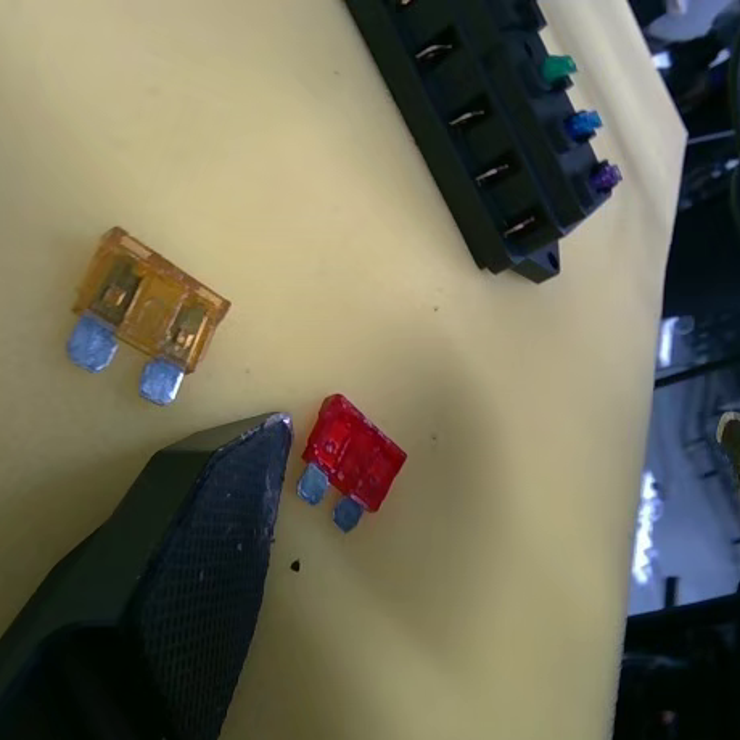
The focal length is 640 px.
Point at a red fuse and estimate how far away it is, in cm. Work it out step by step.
Location: (351, 457)
Endpoints: (313, 503), (374, 424)
Span in the image = √((374 - 313)² + (503 - 424)²) = 100 px
Actual span ≈ 1.8 cm
Depth = focal length · actual span / span in the image = 640 · 1.8 / 100 = 11.5 cm
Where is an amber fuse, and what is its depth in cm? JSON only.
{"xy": [147, 306], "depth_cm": 8.7}
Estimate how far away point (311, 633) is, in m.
0.094
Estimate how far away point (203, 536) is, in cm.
6.9
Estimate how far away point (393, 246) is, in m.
0.144
